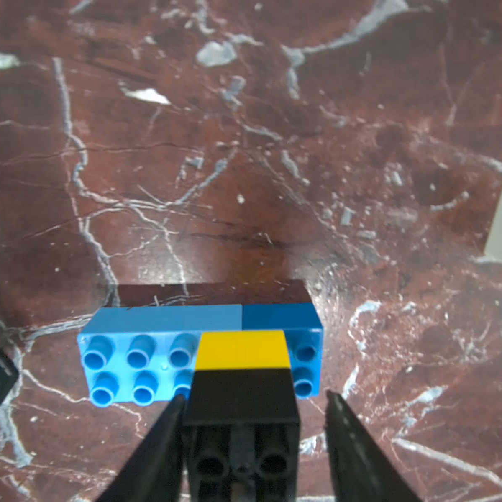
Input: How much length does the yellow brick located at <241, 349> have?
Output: I'd say 28 mm.
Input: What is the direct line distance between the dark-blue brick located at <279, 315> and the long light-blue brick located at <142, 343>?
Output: Estimated: 55 mm.
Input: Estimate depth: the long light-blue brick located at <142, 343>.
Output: It's 107 mm away.
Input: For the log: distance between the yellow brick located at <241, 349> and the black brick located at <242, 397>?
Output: I get 16 mm.
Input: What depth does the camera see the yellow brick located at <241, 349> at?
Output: Depth: 89 mm.
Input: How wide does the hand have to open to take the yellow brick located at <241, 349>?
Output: I'd put it at 13 mm.
